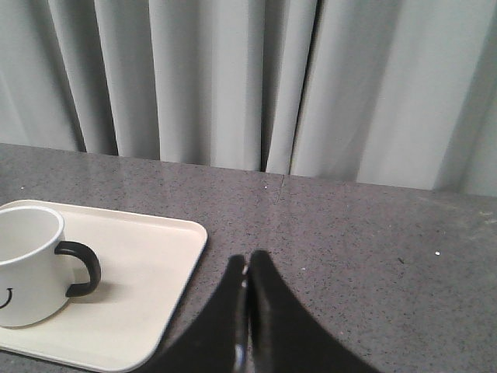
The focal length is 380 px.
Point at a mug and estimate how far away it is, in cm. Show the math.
Position in the image: (36, 272)
Opposite edges: (50, 208), (50, 315)
Apparent size = 315 − 208 = 107 px
Physical size ≈ 10.6 cm
Distance = focal length × physical size ÷ apparent size = 380 × 10.6 ÷ 107 = 37.6 cm
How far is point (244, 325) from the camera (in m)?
0.079
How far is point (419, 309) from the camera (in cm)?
41.2
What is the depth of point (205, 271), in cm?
45.4
